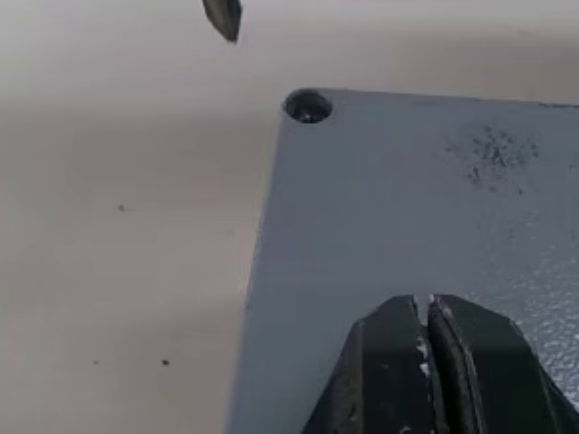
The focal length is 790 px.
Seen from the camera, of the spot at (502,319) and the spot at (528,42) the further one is the spot at (528,42).
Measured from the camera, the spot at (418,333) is 8.9 cm away.
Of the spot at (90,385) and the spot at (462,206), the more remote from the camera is the spot at (90,385).
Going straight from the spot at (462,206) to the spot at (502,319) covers 2.8 cm.
